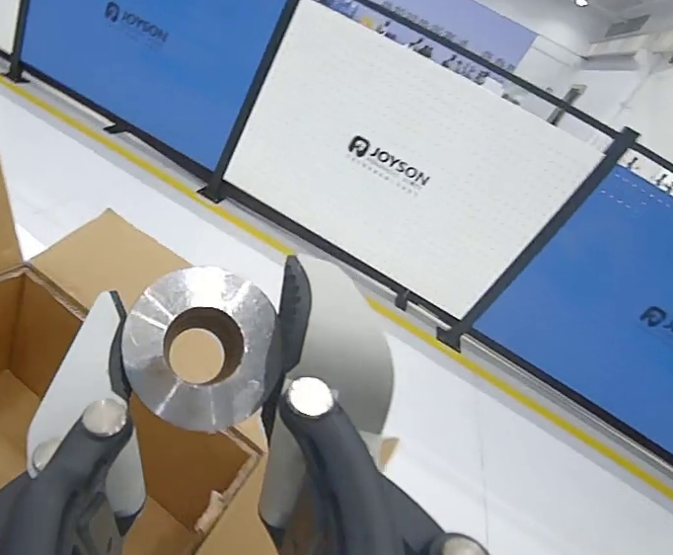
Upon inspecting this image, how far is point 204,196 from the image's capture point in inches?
96.90

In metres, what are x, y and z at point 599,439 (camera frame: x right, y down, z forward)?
(1.188, 0.764, 2.501)

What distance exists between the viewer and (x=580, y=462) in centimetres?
226.2

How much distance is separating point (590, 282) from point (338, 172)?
1.197 meters

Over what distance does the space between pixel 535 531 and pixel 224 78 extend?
2.215m

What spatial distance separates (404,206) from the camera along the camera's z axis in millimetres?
2395

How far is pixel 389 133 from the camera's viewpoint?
2.270m

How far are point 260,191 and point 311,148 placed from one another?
0.360 meters

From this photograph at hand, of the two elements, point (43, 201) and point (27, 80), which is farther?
point (27, 80)

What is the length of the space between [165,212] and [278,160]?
0.650 meters

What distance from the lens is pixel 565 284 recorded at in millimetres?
2379

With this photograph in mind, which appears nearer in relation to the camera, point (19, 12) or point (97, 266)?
point (97, 266)

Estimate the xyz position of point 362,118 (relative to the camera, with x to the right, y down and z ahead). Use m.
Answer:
(0.110, -0.703, 2.264)

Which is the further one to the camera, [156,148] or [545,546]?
[156,148]

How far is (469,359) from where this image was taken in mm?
2470

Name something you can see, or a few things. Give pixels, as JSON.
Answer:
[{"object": "metal cylinder", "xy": [196, 365]}]

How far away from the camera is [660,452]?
8.381 ft

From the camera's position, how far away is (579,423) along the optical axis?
253.9 cm
